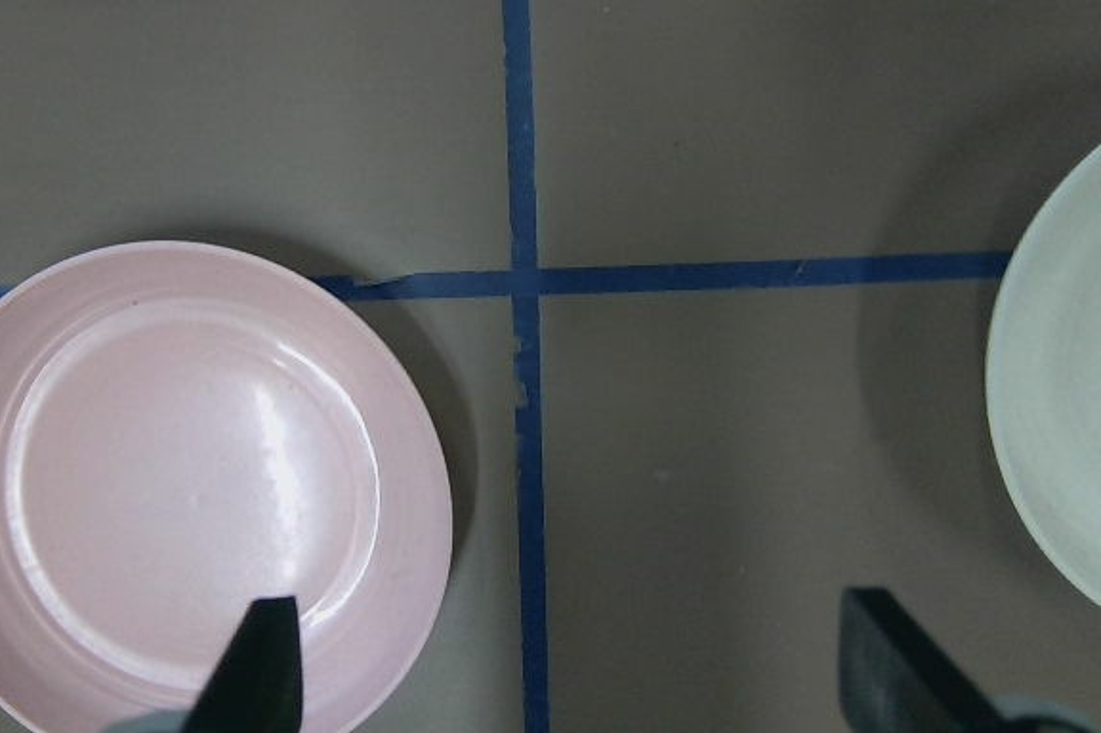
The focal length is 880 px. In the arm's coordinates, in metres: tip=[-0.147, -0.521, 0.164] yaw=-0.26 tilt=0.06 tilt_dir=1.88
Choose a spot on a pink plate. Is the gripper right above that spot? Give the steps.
Pink plate: pixel (170, 438)
Where the gripper would land: (548, 416)
Gap right in the image ≈ -0.145 m
Gap up in the image ≈ -0.006 m
Image right, in the arm's axes = (cos(yaw), sin(yaw)) = (cos(-0.26), sin(-0.26)) = (0.966, -0.257)
Image up, in the arm's axes = (-sin(yaw), cos(yaw)) = (0.257, 0.966)
Move = gap right × image right + gap up × image up = -0.145 × (0.966, -0.257) + (-0.006) × (0.257, 0.966) = (-0.142, 0.031) m
Target = tip + move = (-0.147, -0.521) + (-0.142, 0.031) = (-0.289, -0.490) m
Distance to move = √((-0.142)² + 0.031²) = 0.145 m
Lined up (within 0.02 m)? 0.145 ≥ 0.02, so no
